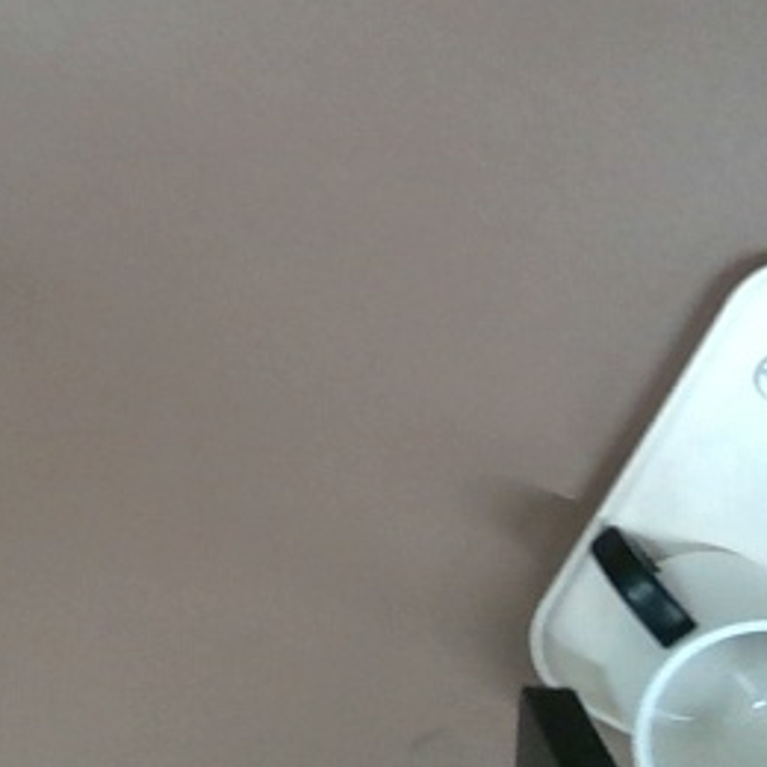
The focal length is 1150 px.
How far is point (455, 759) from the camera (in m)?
0.524
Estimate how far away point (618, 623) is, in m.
0.496
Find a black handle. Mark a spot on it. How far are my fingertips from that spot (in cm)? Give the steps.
Where the fingertips would meet: at (179, 748), depth: about 16.4 cm
Black handle: at (632, 570), depth: about 43.8 cm
Ahead = object depth - fingertip depth = 43.8 - 16.4 = 27.4 cm
Right of the fingertips: about 15.7 cm
Down from the fingertips: about 3.6 cm
Total distance = sqrt(ahead^2 + right^2 + down^2) = sqrt(27.4^2 + 15.7^2 + 3.6^2) = 31.8 cm
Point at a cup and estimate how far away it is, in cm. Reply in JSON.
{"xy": [762, 715], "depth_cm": 49.1}
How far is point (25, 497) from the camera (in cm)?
52.3
